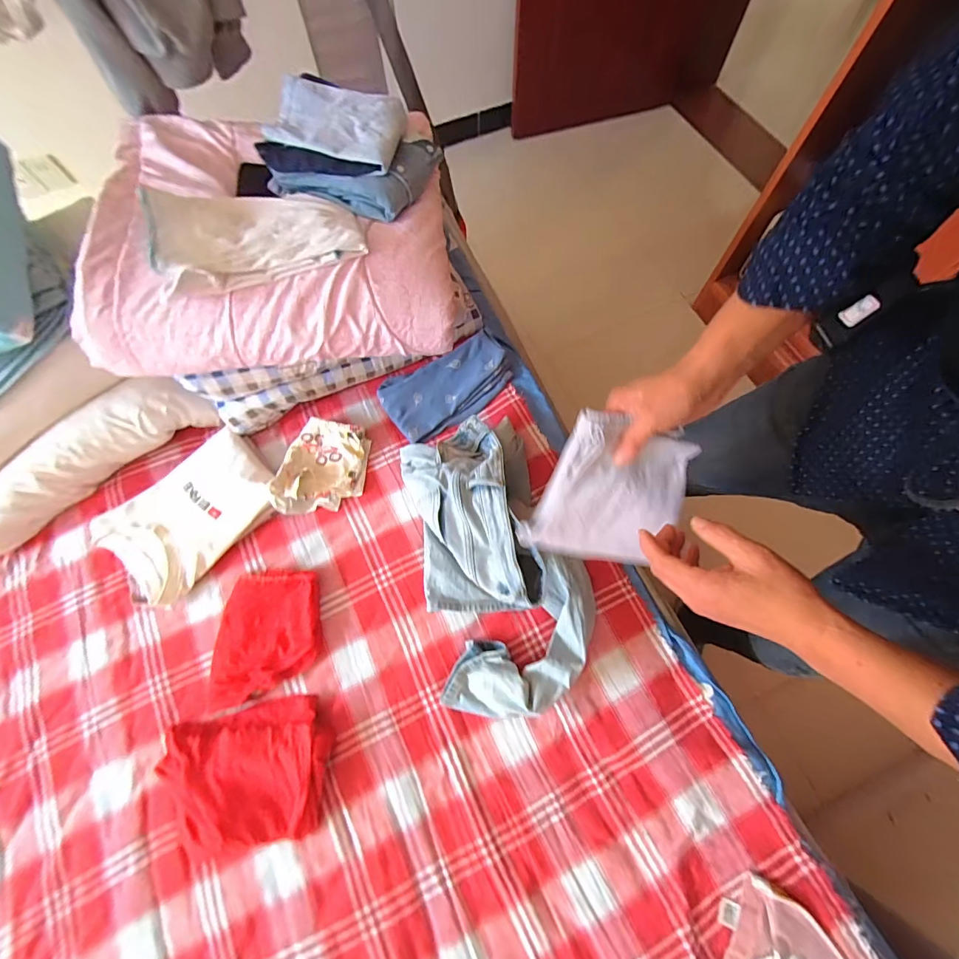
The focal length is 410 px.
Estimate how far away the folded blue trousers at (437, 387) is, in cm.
83.0
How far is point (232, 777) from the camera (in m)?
0.601
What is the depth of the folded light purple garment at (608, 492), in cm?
47.3
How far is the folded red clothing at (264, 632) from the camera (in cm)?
69.0
